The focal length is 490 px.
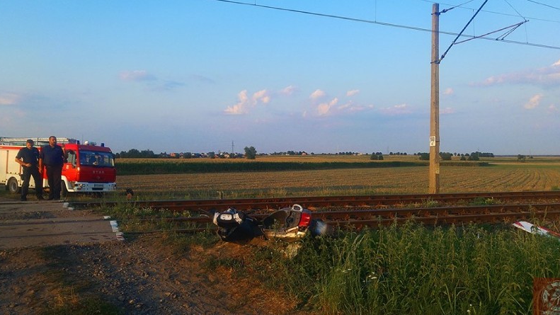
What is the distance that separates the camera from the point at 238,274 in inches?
278

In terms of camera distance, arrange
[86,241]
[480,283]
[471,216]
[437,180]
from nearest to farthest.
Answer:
[480,283], [86,241], [471,216], [437,180]

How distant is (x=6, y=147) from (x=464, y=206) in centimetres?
1868

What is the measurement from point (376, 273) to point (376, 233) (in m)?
1.99

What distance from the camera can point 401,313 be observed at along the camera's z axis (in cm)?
555

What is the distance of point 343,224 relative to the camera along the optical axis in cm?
1102

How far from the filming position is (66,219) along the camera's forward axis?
11.1 m

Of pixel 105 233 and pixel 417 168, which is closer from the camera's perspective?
pixel 105 233

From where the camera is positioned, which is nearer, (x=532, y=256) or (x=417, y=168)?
(x=532, y=256)

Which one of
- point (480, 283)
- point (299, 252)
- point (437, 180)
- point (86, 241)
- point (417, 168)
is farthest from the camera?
point (417, 168)

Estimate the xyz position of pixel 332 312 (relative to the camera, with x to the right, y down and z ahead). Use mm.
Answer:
(609, 1803, 5654)

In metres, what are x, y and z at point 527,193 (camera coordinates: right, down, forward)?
(11.15, 1.63, 21.91)

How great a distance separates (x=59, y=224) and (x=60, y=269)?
388cm

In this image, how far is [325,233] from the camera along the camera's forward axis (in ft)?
23.9

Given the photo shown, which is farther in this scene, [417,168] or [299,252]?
[417,168]

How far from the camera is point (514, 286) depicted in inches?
212

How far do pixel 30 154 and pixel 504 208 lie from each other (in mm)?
15420

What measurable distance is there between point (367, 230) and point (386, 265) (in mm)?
1154

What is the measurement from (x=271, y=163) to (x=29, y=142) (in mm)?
51442

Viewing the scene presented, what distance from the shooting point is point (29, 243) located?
8293 mm

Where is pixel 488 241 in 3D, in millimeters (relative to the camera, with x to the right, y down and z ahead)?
(3030, 1217, 7069)

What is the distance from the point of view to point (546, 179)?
42.9 metres

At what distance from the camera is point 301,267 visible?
22.0 feet
